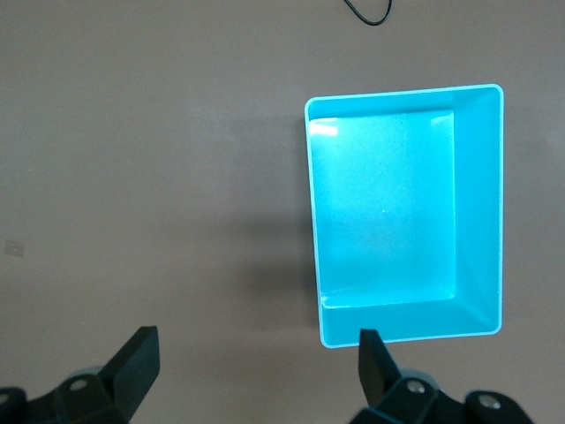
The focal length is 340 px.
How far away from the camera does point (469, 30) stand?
0.497 m

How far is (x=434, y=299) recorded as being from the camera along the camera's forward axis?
1.787 ft

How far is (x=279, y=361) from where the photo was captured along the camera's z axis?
55.1 centimetres

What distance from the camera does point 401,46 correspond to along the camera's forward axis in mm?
499

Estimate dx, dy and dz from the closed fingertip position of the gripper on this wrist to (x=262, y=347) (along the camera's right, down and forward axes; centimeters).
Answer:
(-2.5, 15.6, 38.5)

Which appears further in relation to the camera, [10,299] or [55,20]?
[10,299]

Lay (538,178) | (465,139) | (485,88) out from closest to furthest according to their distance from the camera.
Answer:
(485,88)
(465,139)
(538,178)

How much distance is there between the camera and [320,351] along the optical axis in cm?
55.0

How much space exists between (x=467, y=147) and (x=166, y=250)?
472 mm

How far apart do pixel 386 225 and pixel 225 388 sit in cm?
36.9

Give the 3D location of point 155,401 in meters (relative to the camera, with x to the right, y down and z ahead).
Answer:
(-0.212, 0.310, 0.557)

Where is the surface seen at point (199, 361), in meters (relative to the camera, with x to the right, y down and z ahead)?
(-0.139, 0.240, 0.550)

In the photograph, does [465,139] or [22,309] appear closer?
[465,139]

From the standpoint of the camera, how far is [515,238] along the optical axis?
531 mm

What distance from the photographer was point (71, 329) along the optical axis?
21.36 inches

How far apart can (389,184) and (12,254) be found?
59.5cm

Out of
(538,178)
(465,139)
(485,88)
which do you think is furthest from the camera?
(538,178)

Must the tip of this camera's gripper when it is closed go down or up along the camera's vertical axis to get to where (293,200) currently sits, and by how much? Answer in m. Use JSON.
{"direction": "up", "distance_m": 0.080}

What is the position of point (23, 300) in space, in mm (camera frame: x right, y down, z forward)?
(-415, 139, 537)

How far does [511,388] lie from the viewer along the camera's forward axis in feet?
1.836

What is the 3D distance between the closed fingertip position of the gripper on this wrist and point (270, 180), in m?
0.372

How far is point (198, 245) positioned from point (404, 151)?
34.7cm

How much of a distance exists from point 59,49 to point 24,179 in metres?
0.200

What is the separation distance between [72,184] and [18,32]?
0.227 metres

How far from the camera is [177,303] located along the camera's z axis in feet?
1.769

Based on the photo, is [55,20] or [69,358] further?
[69,358]

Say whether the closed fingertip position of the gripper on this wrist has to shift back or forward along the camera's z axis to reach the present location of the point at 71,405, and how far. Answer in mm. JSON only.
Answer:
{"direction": "back", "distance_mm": 67}
